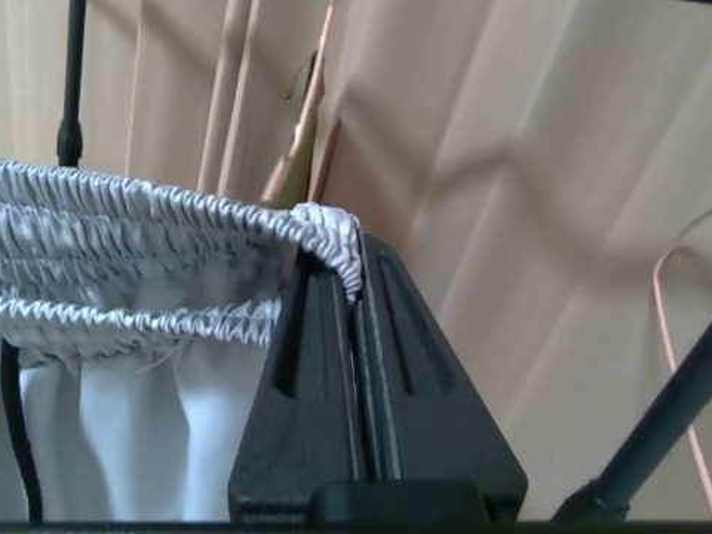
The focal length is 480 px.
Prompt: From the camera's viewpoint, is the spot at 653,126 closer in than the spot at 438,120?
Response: yes

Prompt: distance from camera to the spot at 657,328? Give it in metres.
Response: 0.435

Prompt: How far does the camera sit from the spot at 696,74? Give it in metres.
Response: 0.384

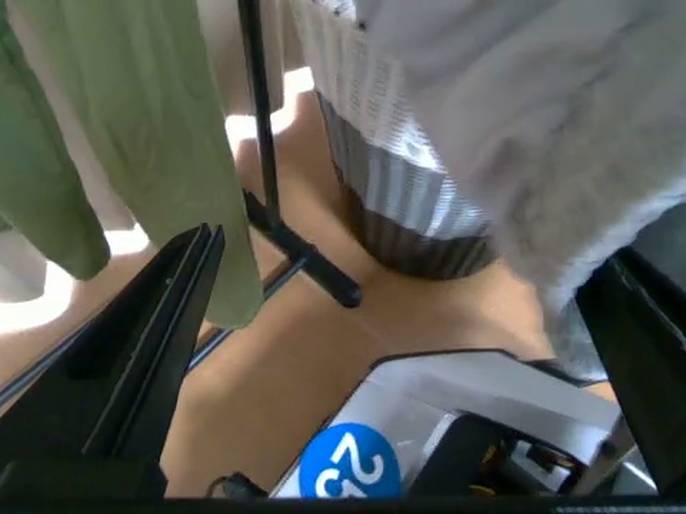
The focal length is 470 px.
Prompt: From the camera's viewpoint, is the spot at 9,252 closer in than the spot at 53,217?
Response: no

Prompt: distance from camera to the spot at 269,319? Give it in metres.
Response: 0.821

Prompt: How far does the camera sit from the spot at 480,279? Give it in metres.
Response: 0.898

